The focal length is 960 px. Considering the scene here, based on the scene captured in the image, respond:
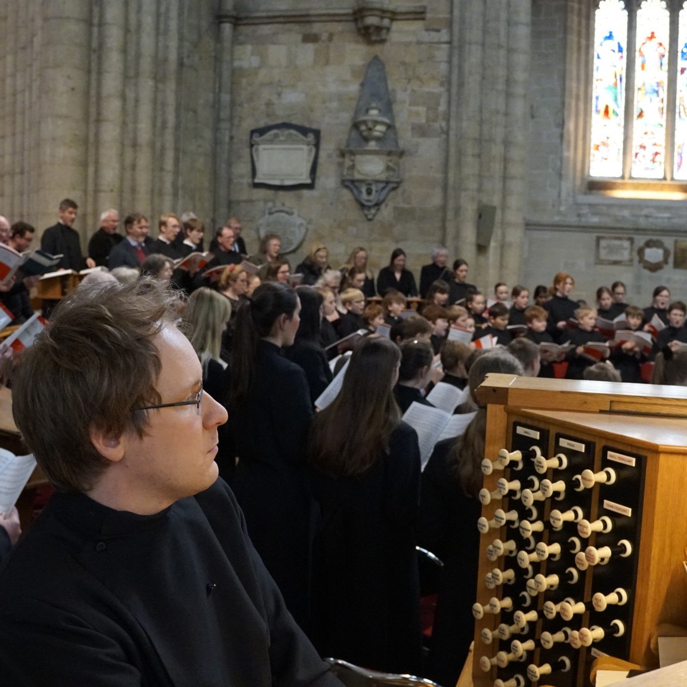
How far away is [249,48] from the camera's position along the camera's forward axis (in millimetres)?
14344

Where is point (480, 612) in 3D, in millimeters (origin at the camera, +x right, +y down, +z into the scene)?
(333, 654, 2336)

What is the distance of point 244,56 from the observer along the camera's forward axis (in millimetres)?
14359

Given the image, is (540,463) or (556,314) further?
(556,314)

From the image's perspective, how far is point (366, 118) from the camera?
13.7 meters

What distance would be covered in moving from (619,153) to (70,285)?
11034 millimetres

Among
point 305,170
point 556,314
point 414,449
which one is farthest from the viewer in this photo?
point 305,170

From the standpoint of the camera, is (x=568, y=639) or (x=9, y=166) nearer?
(x=568, y=639)

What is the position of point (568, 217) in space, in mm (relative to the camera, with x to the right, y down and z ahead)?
(3582, -2007, 15258)

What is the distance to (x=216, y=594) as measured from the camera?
1.65 metres

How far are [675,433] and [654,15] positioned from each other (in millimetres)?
15422

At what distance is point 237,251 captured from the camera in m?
10.2

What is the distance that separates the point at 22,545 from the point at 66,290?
6.17 meters

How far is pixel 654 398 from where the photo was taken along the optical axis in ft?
7.22

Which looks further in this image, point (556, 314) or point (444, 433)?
point (556, 314)

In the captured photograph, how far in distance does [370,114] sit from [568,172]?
12.3ft

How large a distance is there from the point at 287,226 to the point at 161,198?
2215 mm

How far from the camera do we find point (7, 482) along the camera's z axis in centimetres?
261

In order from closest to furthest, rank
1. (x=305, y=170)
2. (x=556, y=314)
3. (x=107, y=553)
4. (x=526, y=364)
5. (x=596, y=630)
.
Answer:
1. (x=107, y=553)
2. (x=596, y=630)
3. (x=526, y=364)
4. (x=556, y=314)
5. (x=305, y=170)

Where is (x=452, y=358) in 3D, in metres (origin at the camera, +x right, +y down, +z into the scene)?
(0.62, 0.09, 5.42)

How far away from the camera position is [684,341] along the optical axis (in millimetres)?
10164

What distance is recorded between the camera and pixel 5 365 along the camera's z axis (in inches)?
152

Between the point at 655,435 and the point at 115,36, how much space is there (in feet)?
37.1
